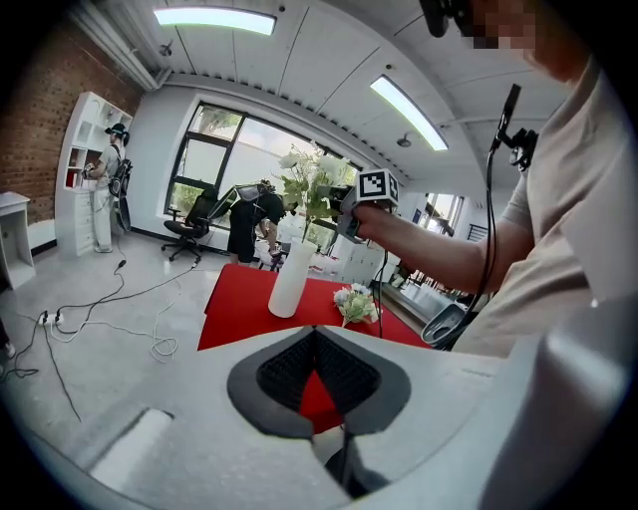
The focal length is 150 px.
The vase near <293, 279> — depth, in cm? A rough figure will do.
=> 42
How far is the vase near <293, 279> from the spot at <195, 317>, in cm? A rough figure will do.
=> 137
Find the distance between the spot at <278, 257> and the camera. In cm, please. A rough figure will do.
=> 175
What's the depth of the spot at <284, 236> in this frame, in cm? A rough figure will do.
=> 248
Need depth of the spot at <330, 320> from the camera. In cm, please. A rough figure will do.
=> 51
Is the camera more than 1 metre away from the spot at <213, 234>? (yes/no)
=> Yes.
